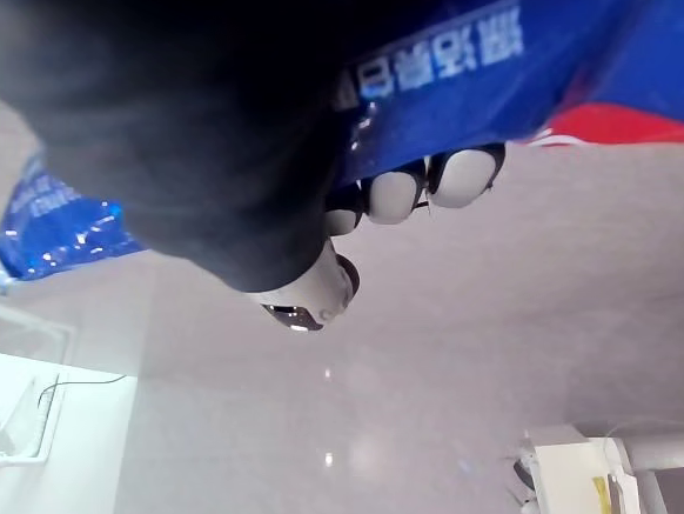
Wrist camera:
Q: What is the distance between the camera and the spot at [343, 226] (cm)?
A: 14.0 cm
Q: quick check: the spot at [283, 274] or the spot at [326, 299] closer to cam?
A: the spot at [283, 274]
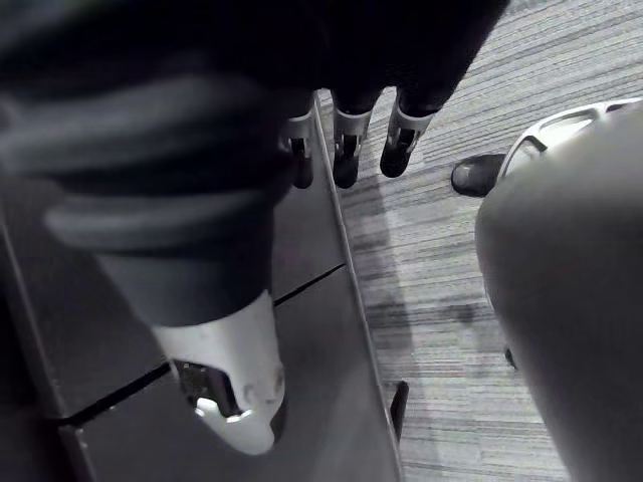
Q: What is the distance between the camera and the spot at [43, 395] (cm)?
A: 9.7 cm
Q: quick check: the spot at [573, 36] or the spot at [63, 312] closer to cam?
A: the spot at [63, 312]
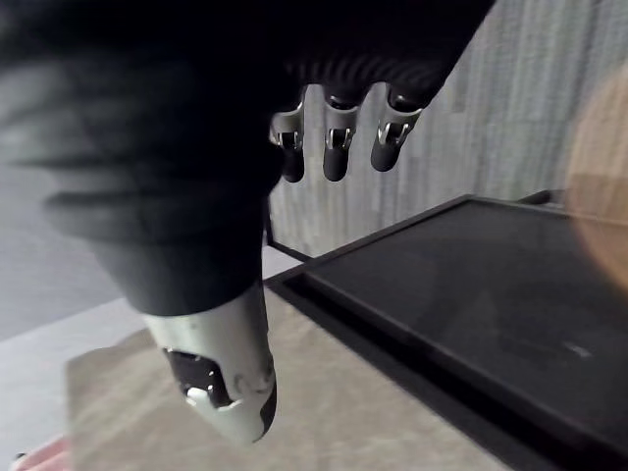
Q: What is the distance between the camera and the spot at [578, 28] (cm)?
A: 44.9 cm
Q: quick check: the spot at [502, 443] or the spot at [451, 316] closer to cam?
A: the spot at [502, 443]
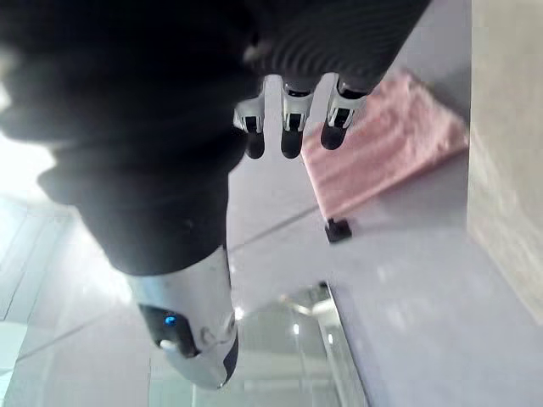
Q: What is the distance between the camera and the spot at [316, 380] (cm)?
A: 48.1 cm
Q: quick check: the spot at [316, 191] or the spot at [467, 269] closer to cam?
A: the spot at [467, 269]
